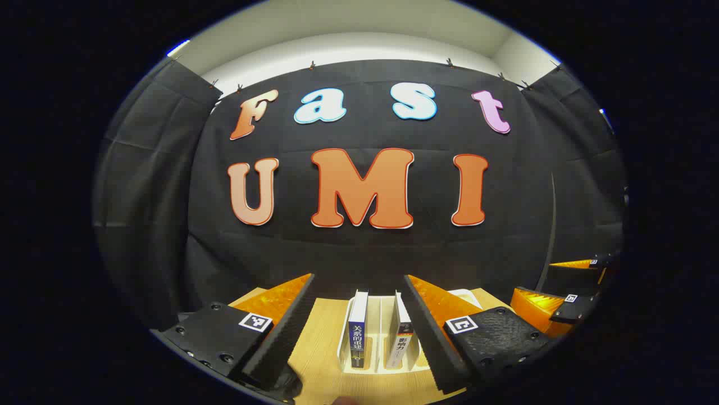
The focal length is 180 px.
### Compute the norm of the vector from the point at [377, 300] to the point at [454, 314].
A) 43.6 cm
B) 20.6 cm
A

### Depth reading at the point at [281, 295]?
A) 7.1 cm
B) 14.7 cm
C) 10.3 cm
C

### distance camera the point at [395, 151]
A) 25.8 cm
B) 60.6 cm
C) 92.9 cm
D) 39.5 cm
B

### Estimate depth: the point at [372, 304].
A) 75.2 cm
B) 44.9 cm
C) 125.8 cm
B

